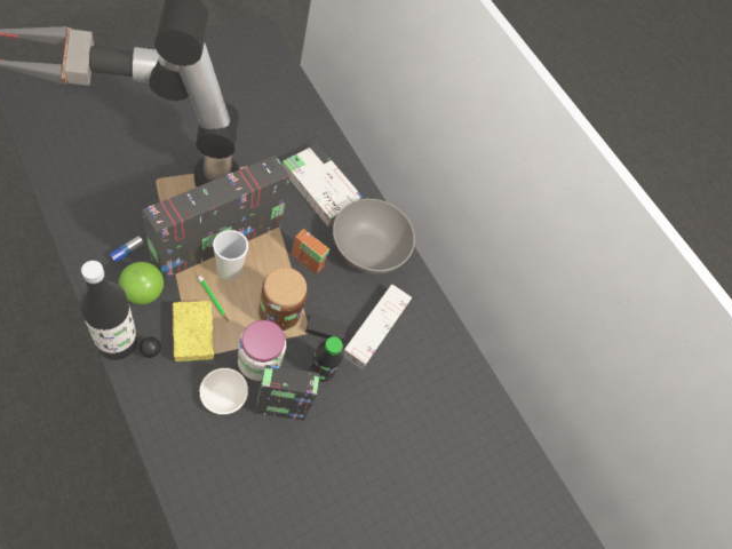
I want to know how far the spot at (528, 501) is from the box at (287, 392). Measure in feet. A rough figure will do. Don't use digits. Two feet.
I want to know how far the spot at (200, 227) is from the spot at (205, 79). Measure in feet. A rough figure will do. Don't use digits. One foot.
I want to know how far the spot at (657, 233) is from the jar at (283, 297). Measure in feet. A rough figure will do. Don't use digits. Two feet.
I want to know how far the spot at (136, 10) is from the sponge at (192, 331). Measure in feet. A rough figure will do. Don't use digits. Six feet.
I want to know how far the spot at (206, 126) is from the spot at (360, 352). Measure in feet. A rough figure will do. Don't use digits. Two feet.
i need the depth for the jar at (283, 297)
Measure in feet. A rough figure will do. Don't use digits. Four feet.
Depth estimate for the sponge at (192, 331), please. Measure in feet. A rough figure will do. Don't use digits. Four feet.
